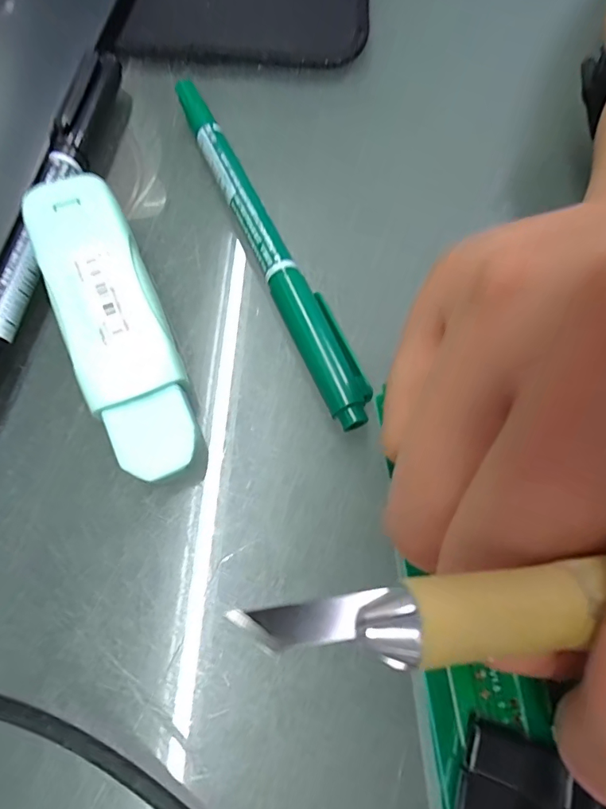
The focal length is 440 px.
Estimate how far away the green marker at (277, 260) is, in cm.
13.7
